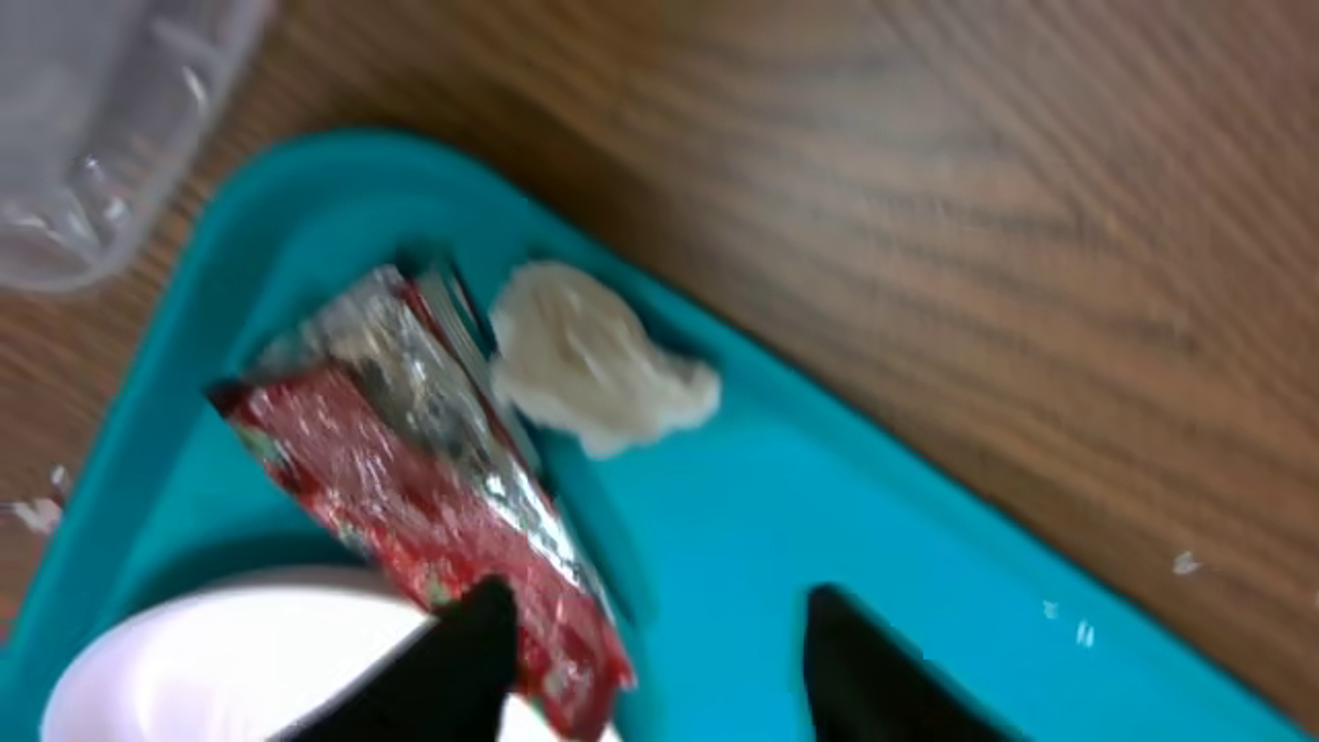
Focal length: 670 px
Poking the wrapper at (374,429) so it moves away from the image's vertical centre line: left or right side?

right

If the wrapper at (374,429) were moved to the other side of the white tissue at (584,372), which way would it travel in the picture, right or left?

right

